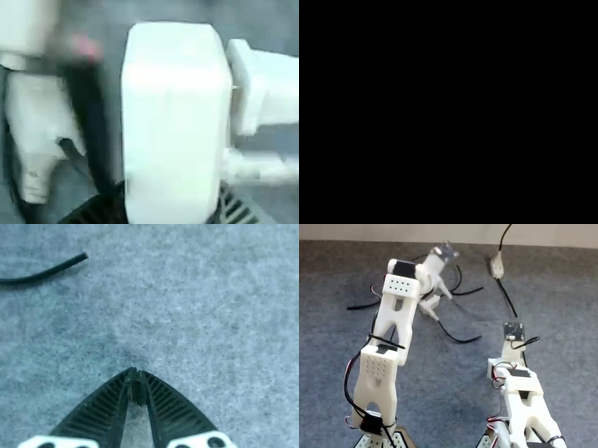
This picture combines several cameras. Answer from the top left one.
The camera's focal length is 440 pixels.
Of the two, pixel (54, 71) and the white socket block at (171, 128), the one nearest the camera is the white socket block at (171, 128).
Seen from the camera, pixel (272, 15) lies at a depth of 18.9 cm.
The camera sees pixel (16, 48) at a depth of 19.6 cm.
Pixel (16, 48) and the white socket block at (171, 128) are 11.5 cm apart.
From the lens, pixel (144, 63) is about 10.2 cm away.
